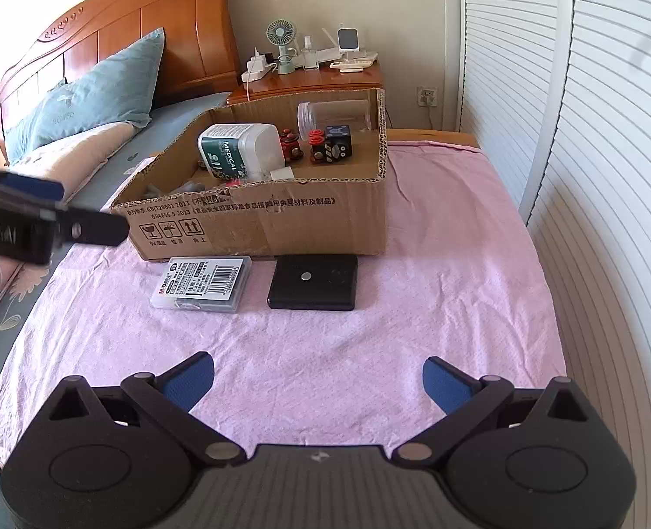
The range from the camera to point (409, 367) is 20.3 centimeters.
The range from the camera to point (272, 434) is 18.1 centimeters.
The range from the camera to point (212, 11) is 82.6 centimeters.
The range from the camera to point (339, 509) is 4.0 centimeters.
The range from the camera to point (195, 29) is 86.8 centimeters.
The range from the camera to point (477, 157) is 37.4 centimeters.
